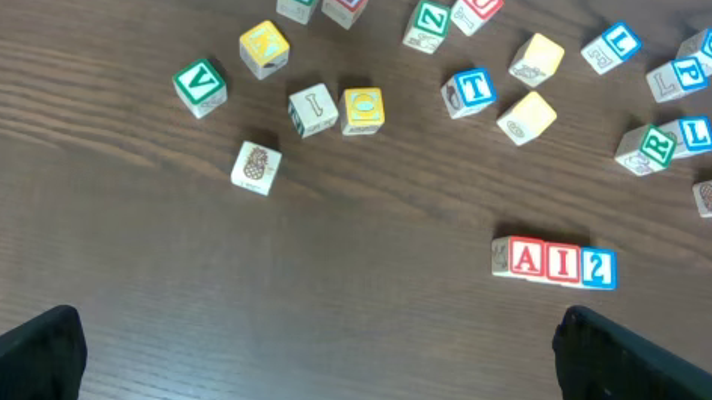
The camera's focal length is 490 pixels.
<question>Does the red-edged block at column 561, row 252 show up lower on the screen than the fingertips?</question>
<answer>no</answer>
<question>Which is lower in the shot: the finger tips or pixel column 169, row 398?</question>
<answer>pixel column 169, row 398</answer>
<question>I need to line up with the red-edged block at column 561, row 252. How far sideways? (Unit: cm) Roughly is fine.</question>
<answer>right by 19 cm</answer>
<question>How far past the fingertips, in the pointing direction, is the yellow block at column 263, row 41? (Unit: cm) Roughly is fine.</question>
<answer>32 cm</answer>
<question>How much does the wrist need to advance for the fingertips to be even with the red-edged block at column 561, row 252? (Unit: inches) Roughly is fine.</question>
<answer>10 in</answer>
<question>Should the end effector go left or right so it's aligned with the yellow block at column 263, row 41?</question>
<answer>left</answer>
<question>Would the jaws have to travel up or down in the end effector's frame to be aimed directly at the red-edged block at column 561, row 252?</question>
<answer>down</answer>
